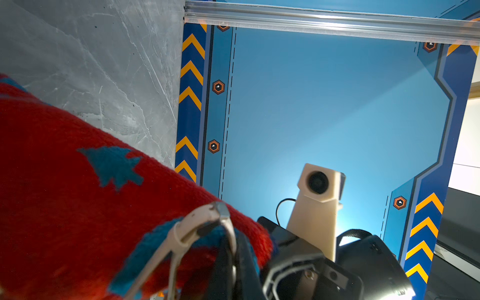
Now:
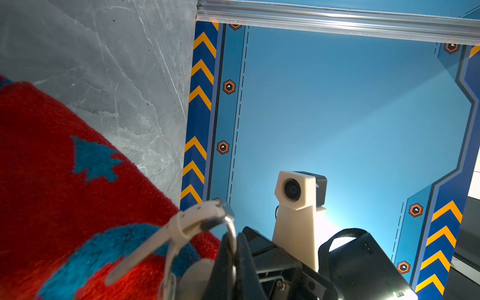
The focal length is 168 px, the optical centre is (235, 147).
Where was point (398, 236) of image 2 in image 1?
[383, 228]
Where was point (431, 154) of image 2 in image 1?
[413, 149]
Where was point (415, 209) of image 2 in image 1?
[399, 202]
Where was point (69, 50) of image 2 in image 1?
[51, 57]
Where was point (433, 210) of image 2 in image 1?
[416, 202]
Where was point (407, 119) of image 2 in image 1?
[390, 116]
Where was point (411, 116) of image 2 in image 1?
[394, 112]
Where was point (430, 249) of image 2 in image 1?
[414, 239]
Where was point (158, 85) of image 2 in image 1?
[145, 86]
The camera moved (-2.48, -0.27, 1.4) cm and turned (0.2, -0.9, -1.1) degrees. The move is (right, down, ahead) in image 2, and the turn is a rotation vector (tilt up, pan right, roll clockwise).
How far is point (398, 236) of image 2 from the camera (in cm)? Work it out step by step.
Match in image 1: (383, 228)
Lens distortion: small, but non-square pixels can throw off triangulation
Depth by eye ~ 57.8 cm
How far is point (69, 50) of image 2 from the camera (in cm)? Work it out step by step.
Match in image 1: (51, 57)
Lens distortion: small, but non-square pixels can throw off triangulation
Depth by eye ~ 16.1 cm
